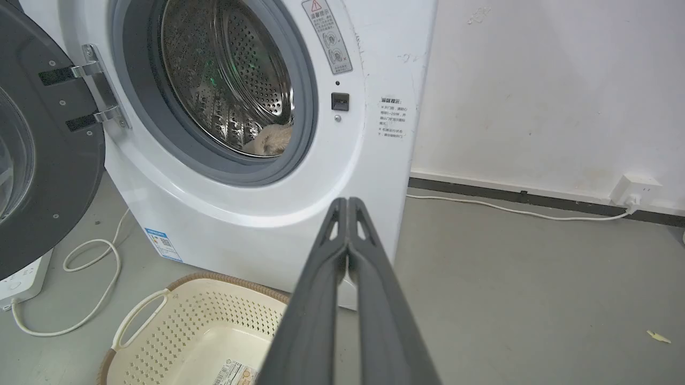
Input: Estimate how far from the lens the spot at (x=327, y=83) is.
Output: I'd say 32 cm.
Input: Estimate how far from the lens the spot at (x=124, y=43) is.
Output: I'd say 37 cm.
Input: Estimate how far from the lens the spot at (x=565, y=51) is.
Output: I'd say 63 cm.
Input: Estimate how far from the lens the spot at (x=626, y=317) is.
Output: I'd say 56 cm.
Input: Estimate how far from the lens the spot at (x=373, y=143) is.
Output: I'd say 33 cm.
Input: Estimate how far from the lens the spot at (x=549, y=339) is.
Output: I'd say 54 cm.
